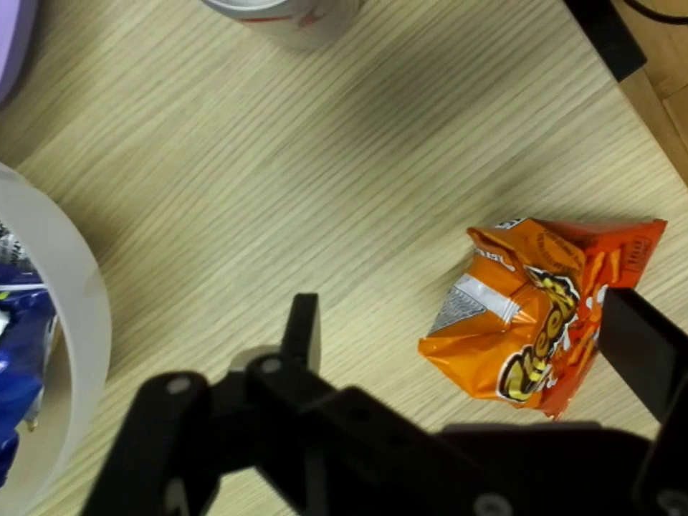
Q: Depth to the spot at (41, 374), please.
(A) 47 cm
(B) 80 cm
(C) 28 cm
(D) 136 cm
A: C
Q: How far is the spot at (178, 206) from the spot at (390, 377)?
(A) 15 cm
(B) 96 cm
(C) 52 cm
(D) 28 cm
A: A
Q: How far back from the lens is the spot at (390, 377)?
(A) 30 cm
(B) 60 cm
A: A
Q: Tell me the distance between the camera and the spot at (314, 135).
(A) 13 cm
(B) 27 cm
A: B
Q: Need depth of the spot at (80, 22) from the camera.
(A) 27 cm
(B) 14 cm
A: A
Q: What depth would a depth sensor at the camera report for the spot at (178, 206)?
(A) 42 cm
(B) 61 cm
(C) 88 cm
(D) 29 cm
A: D
